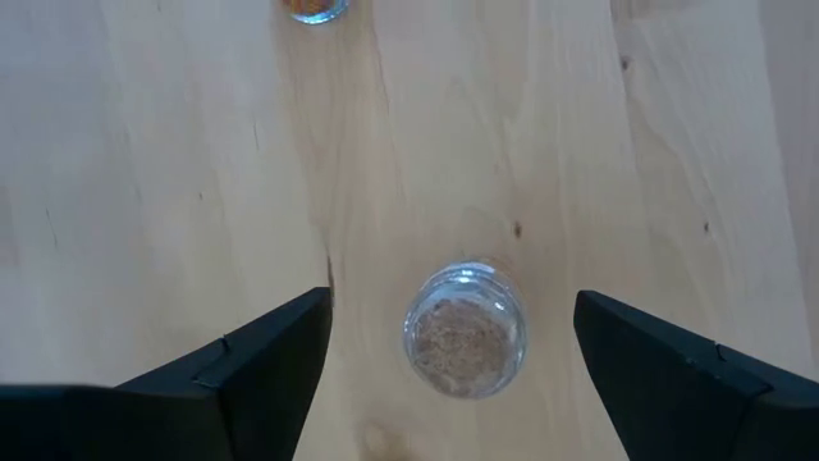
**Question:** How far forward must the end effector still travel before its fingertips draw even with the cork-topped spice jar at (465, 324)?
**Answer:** 8 mm

